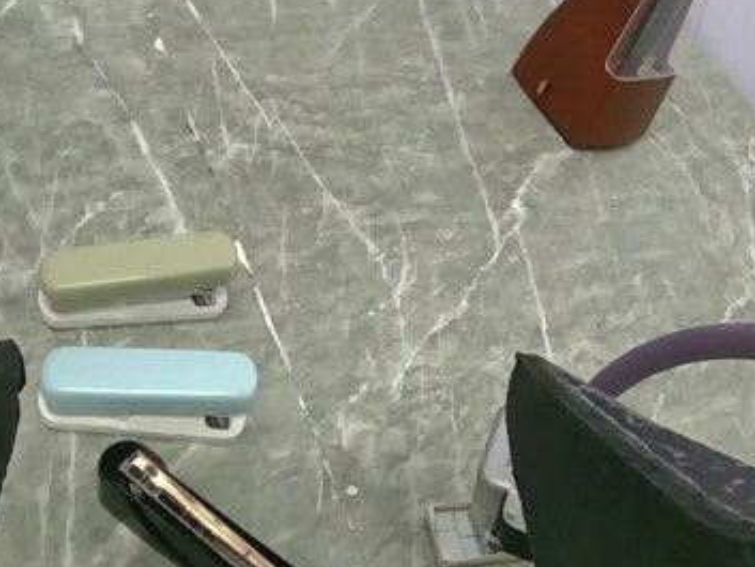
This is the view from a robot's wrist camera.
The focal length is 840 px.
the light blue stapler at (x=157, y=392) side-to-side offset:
left 6.2cm
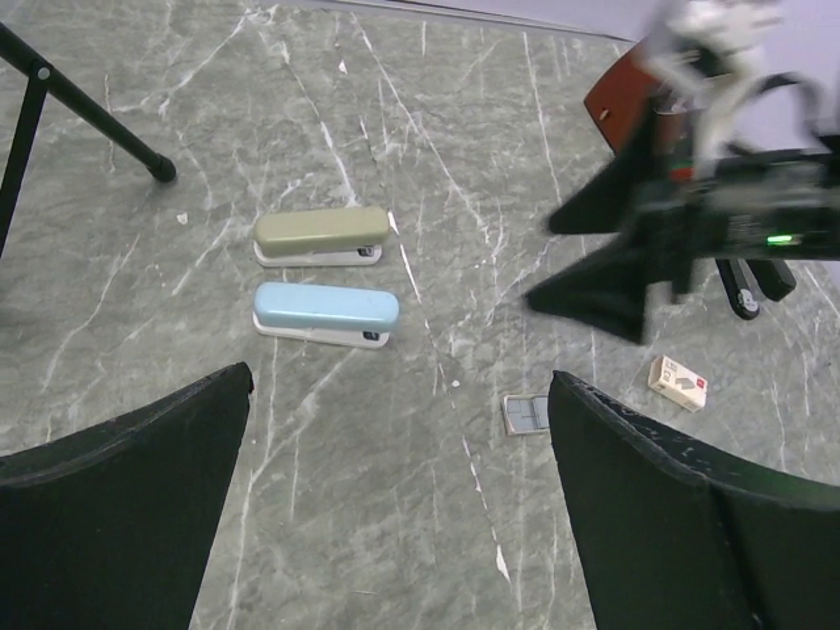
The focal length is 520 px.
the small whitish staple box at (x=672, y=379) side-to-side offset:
right 24.6cm
